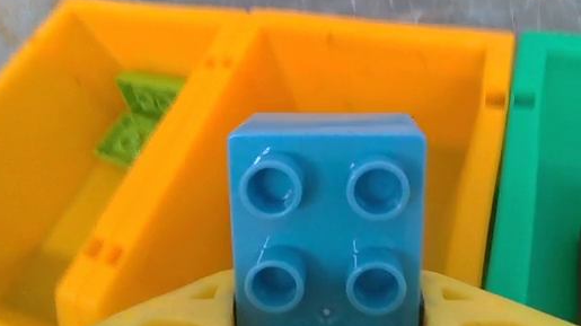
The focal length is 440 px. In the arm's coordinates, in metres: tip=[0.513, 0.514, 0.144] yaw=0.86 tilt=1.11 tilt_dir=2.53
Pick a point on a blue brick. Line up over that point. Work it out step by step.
Blue brick: at (327, 257)
Going straight down, the gripper lands at: (335, 293)
Error right in the image ≈ 0.005 m
Error up in the image ≈ -0.002 m
Image right, in the arm's axes = (cos(yaw), sin(yaw)) = (cos(0.86), sin(0.86)) = (0.652, 0.758)
Image up, in the arm's axes = (-sin(yaw), cos(yaw)) = (-0.758, 0.652)
Move = error right × image right + error up × image up = 0.005 × (0.652, 0.758) + (-0.002) × (-0.758, 0.652) = (0.005, 0.002) m
Target = tip + move = (0.513, 0.514) + (0.005, 0.002) = (0.518, 0.516) m
Distance to move = √(0.005² + 0.002²) = 0.005 m
Already lined up (within 0.02 m)? 0.005 < 0.02, so yes
